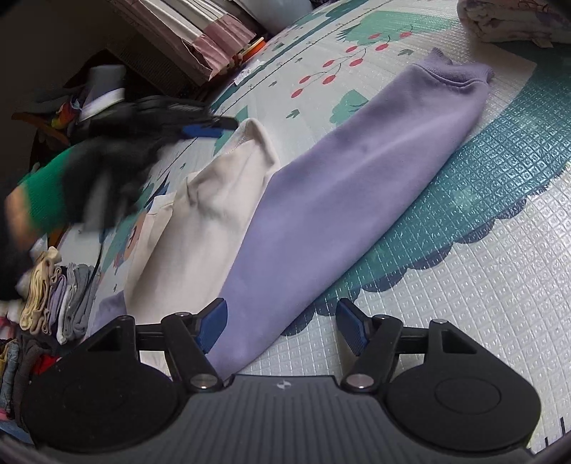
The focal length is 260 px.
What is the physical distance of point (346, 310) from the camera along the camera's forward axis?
0.110 m

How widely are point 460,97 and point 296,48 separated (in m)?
0.570

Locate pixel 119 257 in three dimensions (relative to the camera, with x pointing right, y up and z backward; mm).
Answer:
(-411, -42, -586)

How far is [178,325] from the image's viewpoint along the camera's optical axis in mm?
84

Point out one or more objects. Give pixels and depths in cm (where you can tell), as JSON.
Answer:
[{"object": "lavender garment", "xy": [339, 186]}, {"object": "green sleeve", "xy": [46, 199]}, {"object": "bundled blanket", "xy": [517, 21]}, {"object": "cream garment", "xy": [207, 213], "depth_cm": 32.4}, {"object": "play mat", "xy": [464, 303], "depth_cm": 10.4}]

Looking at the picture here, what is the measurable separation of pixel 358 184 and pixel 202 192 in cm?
25.1

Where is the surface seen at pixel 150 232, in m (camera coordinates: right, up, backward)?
(-0.250, 0.016, -0.469)

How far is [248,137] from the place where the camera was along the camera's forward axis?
0.373m

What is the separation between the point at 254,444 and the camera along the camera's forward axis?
0.038 metres

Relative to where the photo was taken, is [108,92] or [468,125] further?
[108,92]

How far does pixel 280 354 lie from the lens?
0.160 m

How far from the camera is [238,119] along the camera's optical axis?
48.1cm

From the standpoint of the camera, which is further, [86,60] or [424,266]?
[86,60]

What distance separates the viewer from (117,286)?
473 millimetres

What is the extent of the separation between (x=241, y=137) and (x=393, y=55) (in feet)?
0.846

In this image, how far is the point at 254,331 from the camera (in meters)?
0.174

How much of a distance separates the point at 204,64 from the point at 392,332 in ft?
2.777

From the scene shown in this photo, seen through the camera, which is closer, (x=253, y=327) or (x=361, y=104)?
(x=253, y=327)
